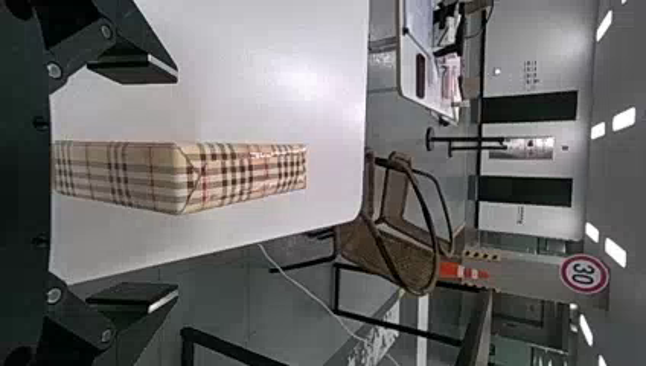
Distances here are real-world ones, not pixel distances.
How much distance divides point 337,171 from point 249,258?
114.1 centimetres

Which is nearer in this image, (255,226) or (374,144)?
(255,226)

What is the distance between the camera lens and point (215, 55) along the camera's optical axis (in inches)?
11.15

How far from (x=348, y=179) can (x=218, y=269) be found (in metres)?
1.025

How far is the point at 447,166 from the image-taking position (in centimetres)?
594.1

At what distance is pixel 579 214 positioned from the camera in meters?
8.275

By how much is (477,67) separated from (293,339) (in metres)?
9.102

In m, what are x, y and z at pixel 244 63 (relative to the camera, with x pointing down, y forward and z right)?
(-0.112, 0.314, -0.080)

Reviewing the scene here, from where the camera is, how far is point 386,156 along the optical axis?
10.083 feet

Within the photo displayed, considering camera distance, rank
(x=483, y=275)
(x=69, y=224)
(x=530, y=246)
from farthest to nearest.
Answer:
(x=530, y=246), (x=483, y=275), (x=69, y=224)

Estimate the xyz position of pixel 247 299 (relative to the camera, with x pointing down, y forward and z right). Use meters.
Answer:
(0.537, 1.501, -0.367)

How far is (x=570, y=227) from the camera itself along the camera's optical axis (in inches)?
330.38

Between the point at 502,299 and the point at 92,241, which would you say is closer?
the point at 92,241

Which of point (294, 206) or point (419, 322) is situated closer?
point (294, 206)

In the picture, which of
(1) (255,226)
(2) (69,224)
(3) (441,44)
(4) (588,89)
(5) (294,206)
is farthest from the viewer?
(4) (588,89)

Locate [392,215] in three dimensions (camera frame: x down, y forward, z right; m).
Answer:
(0.197, 1.907, 0.369)

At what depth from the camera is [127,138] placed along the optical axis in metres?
0.218

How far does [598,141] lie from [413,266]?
829.1 centimetres

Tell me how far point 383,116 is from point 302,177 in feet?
9.231

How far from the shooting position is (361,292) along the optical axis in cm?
259.0

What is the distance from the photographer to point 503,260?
6972mm

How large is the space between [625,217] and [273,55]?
23.571ft

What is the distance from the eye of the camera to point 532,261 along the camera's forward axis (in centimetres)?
672.3
